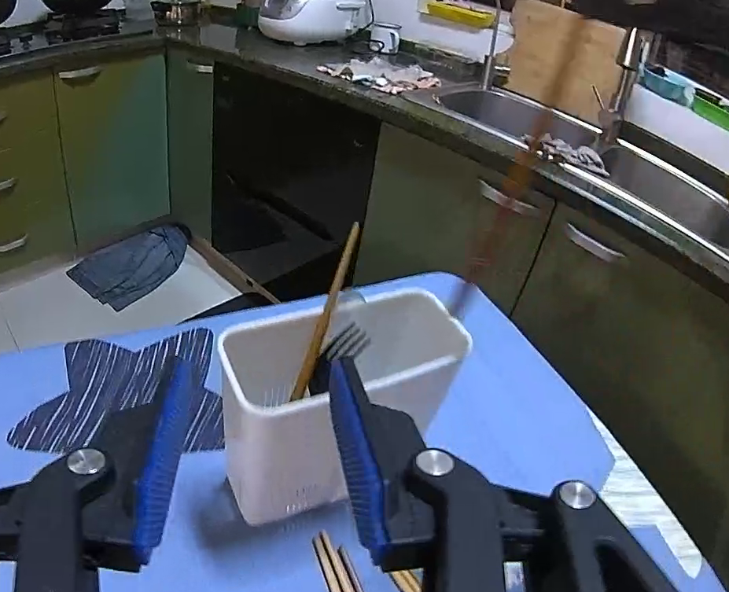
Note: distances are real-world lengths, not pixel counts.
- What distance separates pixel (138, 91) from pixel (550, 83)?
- 1.27 m.
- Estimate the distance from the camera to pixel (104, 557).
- 0.06 m.
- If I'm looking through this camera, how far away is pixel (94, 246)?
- 1.58 m.
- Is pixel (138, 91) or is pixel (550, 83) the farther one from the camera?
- Pixel (138, 91).
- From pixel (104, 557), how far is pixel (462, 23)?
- 1.54 m.
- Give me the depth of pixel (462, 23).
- 1.29 m.
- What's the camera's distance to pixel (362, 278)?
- 1.21 m.
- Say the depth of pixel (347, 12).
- 1.32 m.
